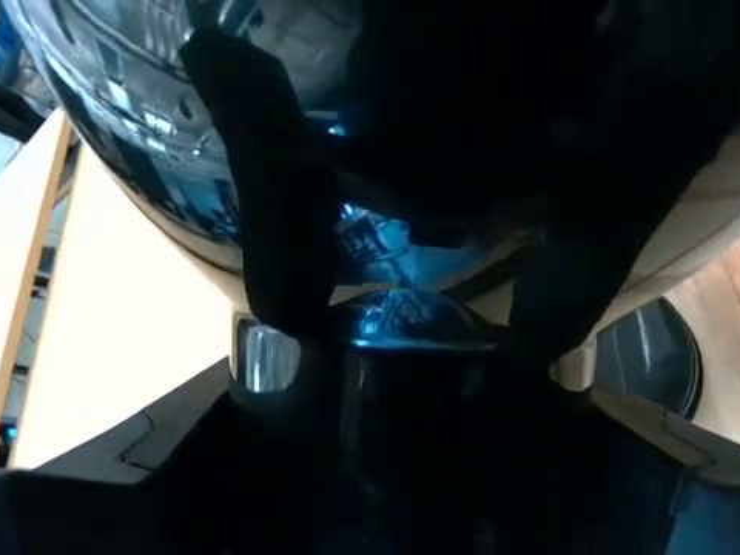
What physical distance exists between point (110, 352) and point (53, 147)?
0.817m

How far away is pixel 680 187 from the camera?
55 millimetres

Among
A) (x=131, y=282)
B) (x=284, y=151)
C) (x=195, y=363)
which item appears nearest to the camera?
(x=284, y=151)

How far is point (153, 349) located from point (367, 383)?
744 mm

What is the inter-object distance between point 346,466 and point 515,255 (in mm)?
37

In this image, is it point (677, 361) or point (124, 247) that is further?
point (124, 247)

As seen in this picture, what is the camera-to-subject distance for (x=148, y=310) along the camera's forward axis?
30.70 inches

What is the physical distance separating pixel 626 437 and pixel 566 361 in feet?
0.043

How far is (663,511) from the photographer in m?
0.064

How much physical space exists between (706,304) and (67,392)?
37.99 inches

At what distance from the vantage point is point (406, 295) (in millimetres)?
64

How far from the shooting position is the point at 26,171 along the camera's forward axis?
1.428m

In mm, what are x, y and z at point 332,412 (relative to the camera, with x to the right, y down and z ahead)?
(-5, 19, 69)

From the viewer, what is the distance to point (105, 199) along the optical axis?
107.4 cm

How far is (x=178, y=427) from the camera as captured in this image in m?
0.067

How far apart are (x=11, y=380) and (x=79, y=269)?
282 millimetres

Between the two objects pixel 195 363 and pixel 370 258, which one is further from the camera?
pixel 195 363

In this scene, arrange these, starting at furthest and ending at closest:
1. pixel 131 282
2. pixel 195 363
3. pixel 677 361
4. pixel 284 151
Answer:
pixel 131 282
pixel 195 363
pixel 677 361
pixel 284 151

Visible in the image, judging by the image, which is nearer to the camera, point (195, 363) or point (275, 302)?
point (275, 302)

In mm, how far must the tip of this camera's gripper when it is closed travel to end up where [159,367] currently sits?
679

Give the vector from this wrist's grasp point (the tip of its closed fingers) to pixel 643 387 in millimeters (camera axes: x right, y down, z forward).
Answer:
(158, 46, 194)

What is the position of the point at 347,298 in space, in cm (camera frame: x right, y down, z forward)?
(-0.3, 0.3, 6.5)

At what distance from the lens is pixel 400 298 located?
6.4 centimetres

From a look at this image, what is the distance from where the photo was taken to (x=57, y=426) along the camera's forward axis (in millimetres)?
854

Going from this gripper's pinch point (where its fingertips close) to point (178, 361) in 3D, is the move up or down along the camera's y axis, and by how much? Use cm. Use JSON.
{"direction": "down", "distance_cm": 9.6}

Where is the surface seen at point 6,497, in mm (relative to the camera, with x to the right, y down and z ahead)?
(-27, 16, 35)

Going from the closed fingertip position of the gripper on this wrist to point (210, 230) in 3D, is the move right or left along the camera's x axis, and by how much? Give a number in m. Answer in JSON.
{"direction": "left", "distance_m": 0.024}
